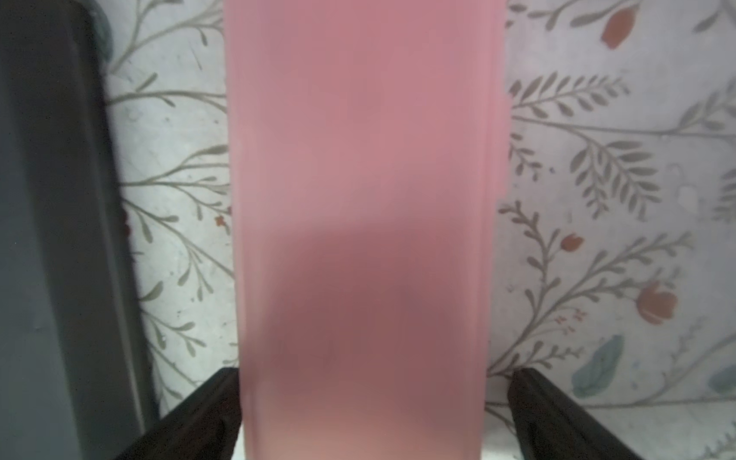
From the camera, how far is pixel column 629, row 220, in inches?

3.5 inches.

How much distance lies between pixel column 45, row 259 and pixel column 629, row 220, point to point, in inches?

7.0 inches.

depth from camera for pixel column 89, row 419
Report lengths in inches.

3.8 inches.

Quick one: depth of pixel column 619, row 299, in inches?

3.6 inches.

